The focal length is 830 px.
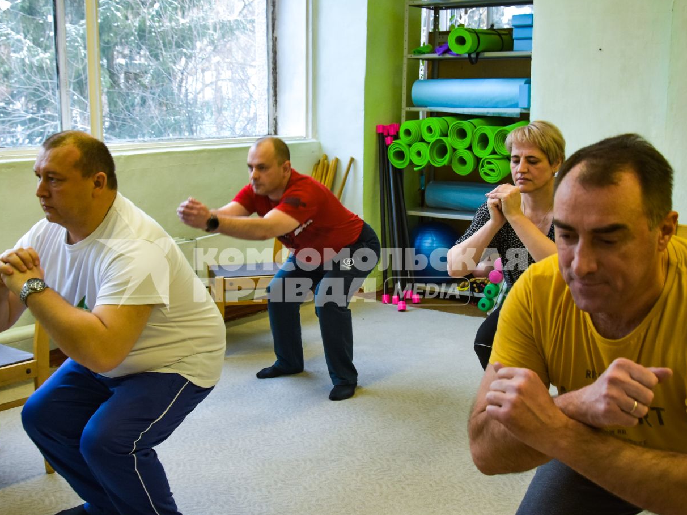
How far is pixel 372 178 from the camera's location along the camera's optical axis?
229 inches

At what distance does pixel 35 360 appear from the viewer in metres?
2.80

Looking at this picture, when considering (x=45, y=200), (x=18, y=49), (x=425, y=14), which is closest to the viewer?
(x=45, y=200)

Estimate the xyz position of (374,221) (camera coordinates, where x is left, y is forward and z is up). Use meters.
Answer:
(-0.22, 5.89, 0.25)

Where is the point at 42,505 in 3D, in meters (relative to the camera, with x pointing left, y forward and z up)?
(0.98, 2.66, -0.81)

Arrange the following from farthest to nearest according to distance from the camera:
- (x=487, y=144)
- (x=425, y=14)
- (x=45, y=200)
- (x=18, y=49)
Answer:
(x=425, y=14)
(x=487, y=144)
(x=18, y=49)
(x=45, y=200)

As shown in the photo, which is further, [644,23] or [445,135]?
[445,135]

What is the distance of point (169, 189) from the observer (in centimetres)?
469

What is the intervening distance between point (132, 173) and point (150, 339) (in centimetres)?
231

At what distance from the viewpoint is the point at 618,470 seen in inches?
53.7

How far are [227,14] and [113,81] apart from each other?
110 centimetres

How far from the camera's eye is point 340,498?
276 cm

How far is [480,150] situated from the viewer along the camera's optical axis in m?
5.30

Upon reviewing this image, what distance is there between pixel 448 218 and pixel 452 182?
1.10ft

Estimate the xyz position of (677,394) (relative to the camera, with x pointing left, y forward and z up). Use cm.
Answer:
(-58, 147, -24)

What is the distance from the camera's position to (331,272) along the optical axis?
381 centimetres

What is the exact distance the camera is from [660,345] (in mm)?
1460

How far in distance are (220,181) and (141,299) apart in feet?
9.76

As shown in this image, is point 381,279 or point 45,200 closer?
point 45,200

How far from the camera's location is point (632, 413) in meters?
1.27

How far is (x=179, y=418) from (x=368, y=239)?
1732 millimetres

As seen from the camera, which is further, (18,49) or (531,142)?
(18,49)

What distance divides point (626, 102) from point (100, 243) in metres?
3.33
